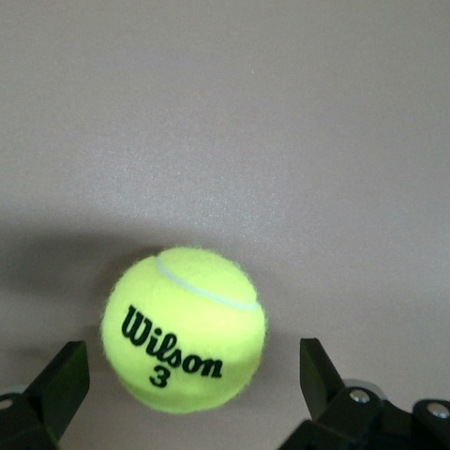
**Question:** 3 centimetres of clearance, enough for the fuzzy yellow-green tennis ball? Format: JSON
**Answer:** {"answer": false}

